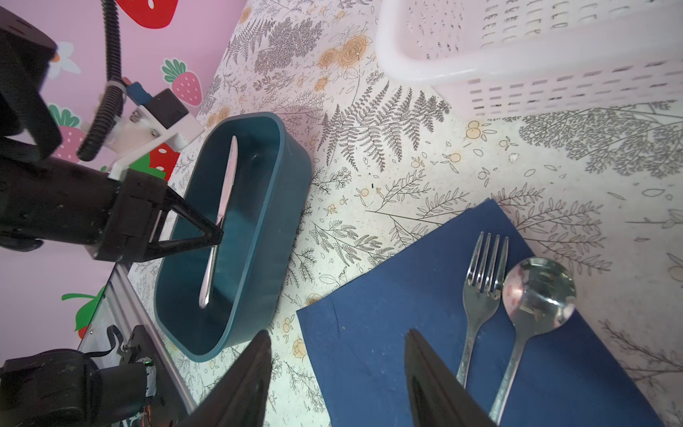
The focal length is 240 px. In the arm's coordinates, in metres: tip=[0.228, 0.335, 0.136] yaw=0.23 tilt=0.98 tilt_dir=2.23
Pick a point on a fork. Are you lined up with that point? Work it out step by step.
Fork: pixel (483, 284)
Where the gripper would land if lowered straight down: (415, 327)
Gap right in the image ≈ 0.054 m
Gap up in the image ≈ 0.027 m
Image right, in the arm's axes = (cos(yaw), sin(yaw)) = (cos(0.23), sin(0.23)) = (0.974, 0.228)
Image up, in the arm's axes = (-sin(yaw), cos(yaw)) = (-0.228, 0.974)
Move = gap right × image right + gap up × image up = 0.054 × (0.974, 0.228) + 0.027 × (-0.228, 0.974) = (0.046, 0.039) m
New position = tip + move = (0.228, 0.335) + (0.046, 0.039) = (0.274, 0.374) m
Length of the move = √(0.046² + 0.039²) = 0.060 m
Lined up (within 0.02 m)? 0.060 ≥ 0.02, so no
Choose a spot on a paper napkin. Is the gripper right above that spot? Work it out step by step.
Paper napkin: pixel (388, 288)
Where the gripper would land if lowered straight down: (415, 327)
Gap right in the image ≈ -0.019 m
Gap up in the image ≈ 0.029 m
Image right, in the arm's axes = (cos(yaw), sin(yaw)) = (cos(0.23), sin(0.23)) = (0.974, 0.228)
Image up, in the arm's axes = (-sin(yaw), cos(yaw)) = (-0.228, 0.974)
Move = gap right × image right + gap up × image up = -0.019 × (0.974, 0.228) + 0.029 × (-0.228, 0.974) = (-0.025, 0.024) m
New position = tip + move = (0.228, 0.335) + (-0.025, 0.024) = (0.203, 0.359) m
Length of the move = √((-0.025)² + 0.024²) = 0.035 m
Lined up (within 0.02 m)? 0.035 ≥ 0.02, so no
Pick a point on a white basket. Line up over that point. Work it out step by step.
White basket: pixel (480, 69)
Where the gripper would land if lowered straight down: (415, 327)
Gap right in the image ≈ 0.072 m
Gap up in the image ≈ 0.106 m
Image right, in the arm's axes = (cos(yaw), sin(yaw)) = (cos(0.23), sin(0.23)) = (0.974, 0.228)
Image up, in the arm's axes = (-sin(yaw), cos(yaw)) = (-0.228, 0.974)
Move = gap right × image right + gap up × image up = 0.072 × (0.974, 0.228) + 0.106 × (-0.228, 0.974) = (0.046, 0.120) m
New position = tip + move = (0.228, 0.335) + (0.046, 0.120) = (0.274, 0.455) m
Length of the move = √(0.046² + 0.120²) = 0.129 m
Lined up already (within 0.02 m)? 0.129 ≥ 0.02, so no
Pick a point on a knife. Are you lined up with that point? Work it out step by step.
Knife: pixel (226, 185)
Where the gripper would land if lowered straight down: (415, 327)
Gap right in the image ≈ -0.186 m
Gap up in the image ≈ 0.143 m
Image right, in the arm's axes = (cos(yaw), sin(yaw)) = (cos(0.23), sin(0.23)) = (0.974, 0.228)
Image up, in the arm's axes = (-sin(yaw), cos(yaw)) = (-0.228, 0.974)
Move = gap right × image right + gap up × image up = -0.186 × (0.974, 0.228) + 0.143 × (-0.228, 0.974) = (-0.214, 0.097) m
New position = tip + move = (0.228, 0.335) + (-0.214, 0.097) = (0.014, 0.432) m
Length of the move = √((-0.214)² + 0.097²) = 0.235 m
Lined up (within 0.02 m)? 0.235 ≥ 0.02, so no
